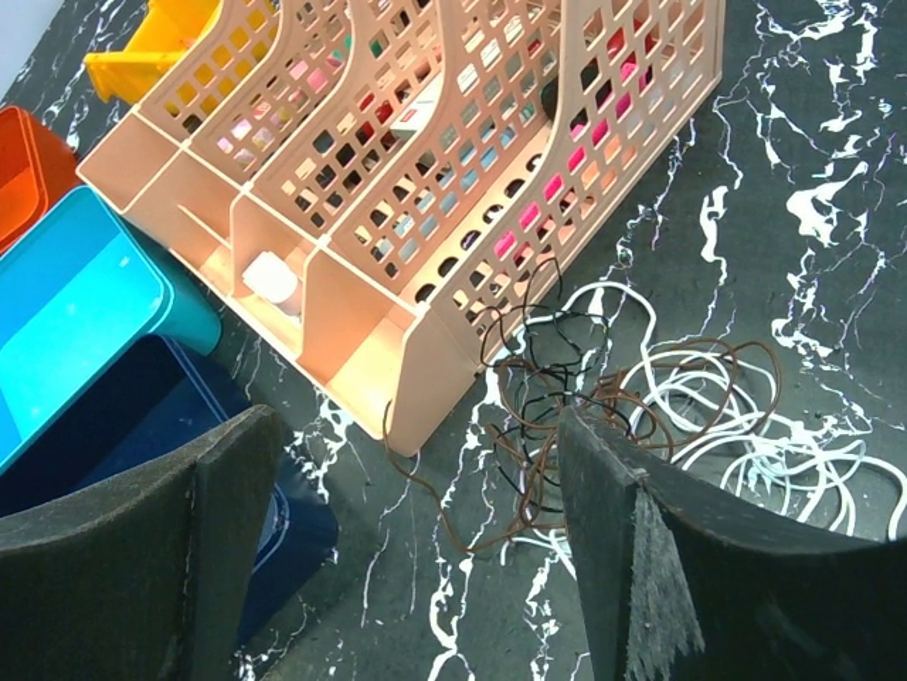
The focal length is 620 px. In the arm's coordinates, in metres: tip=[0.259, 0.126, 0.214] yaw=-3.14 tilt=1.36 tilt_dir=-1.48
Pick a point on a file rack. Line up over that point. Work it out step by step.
File rack: at (525, 128)
Spot straight below the gripper: (566, 545)
Gap right in the image ≈ 0.003 m
Gap up in the image ≈ 0.268 m
Image right, in the arm's axes = (cos(yaw), sin(yaw)) = (cos(-3.14), sin(-3.14)) = (-1.000, -0.002)
Image up, in the arm's axes = (-sin(yaw), cos(yaw)) = (0.002, -1.000)
Move = gap right × image right + gap up × image up = 0.003 × (-1.000, -0.002) + 0.268 × (0.002, -1.000) = (-0.002, -0.268) m
Goal = tip + move = (0.259, 0.126) + (-0.002, -0.268) = (0.257, -0.142) m
Distance to move = √((-0.002)² + (-0.268)²) = 0.268 m
Already lined up (within 0.02 m)? 0.268 ≥ 0.02, so no
